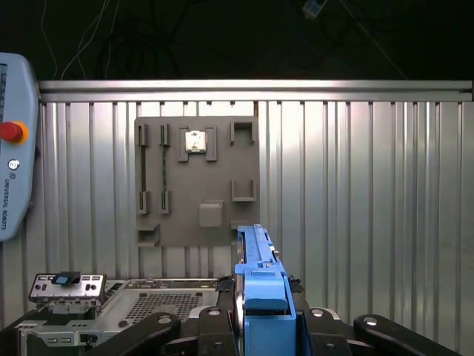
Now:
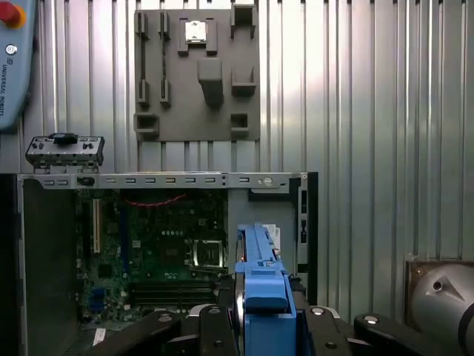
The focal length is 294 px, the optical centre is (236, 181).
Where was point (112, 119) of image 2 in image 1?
[114, 224]
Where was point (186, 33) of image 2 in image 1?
[186, 143]
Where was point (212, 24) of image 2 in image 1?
[212, 132]
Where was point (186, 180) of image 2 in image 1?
hidden
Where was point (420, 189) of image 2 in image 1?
[417, 289]
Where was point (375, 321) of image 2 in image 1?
on the gripper
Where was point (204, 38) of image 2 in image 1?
[203, 147]
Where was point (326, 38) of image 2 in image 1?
[325, 141]
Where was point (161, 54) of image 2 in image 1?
[162, 164]
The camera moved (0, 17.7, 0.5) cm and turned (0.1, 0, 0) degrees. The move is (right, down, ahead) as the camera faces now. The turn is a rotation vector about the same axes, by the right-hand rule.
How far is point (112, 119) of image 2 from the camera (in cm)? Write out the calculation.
Same point in image 1: (114, 224)
Lens distortion: small
Corrected for the turn = (114, 224) rotated by (-0.1, 0, 0) degrees = (114, 225)
Shift in y = 225 − 119 = 106 px
Pixels from centre = 225 − 181 = 44 px
Depth = (focal length × move down − pixels from centre × move ahead) / shift = (294 × 17.7 − 44 × 0.5) / 106 = (5203.8 − 22) / 106 = 5181.8 / 106 = 48.9 cm
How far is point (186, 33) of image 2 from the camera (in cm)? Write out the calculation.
Same point in image 1: (186, 143)
Lens distortion: small
Corrected for the turn = (186, 143) rotated by (-0.1, 0, 0) degrees = (186, 144)
Shift in y = 144 − 33 = 111 px
Pixels from centre = 144 − 181 = -37 px
Depth = (focal length × move down − pixels from centre × move ahead) / shift = (294 × 17.7 − (-37) × 0.5) / 111 = (5203.8 − (-18.5)) / 111 = 5222.3 / 111 = 47.0 cm
